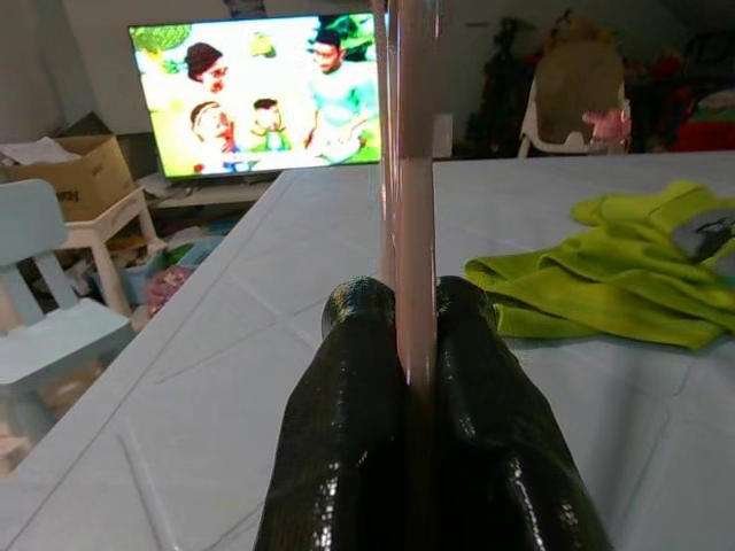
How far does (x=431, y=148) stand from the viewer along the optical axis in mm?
79

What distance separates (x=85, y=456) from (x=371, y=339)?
222 mm

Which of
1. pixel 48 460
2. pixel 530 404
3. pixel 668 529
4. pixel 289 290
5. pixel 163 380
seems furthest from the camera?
pixel 289 290

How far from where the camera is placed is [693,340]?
280 millimetres

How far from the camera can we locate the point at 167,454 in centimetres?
22.3

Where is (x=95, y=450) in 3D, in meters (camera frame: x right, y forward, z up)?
(-0.136, 0.228, -0.087)

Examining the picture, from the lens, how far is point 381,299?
3.26 inches

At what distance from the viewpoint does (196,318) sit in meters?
0.339

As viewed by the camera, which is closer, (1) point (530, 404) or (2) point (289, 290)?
(1) point (530, 404)

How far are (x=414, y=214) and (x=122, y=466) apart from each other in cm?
21.2

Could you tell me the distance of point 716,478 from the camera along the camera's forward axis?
7.70 inches

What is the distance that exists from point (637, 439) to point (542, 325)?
9.6cm

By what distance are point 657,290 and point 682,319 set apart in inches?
0.97

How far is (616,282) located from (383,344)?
30.9 centimetres

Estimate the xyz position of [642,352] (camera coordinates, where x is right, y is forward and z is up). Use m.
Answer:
(0.161, 0.274, -0.047)

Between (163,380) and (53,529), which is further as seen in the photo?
(163,380)

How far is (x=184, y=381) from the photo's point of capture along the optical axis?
27.2 cm

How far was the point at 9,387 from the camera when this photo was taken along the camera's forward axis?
1002 millimetres

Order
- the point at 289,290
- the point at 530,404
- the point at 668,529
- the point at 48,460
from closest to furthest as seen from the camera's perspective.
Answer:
the point at 530,404
the point at 668,529
the point at 48,460
the point at 289,290

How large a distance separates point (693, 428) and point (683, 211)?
0.628 ft

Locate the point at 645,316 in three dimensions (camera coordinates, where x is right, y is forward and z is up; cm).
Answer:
(18.1, 30.3, -2.8)

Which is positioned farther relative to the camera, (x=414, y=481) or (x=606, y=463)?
(x=606, y=463)

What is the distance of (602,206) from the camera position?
431 millimetres
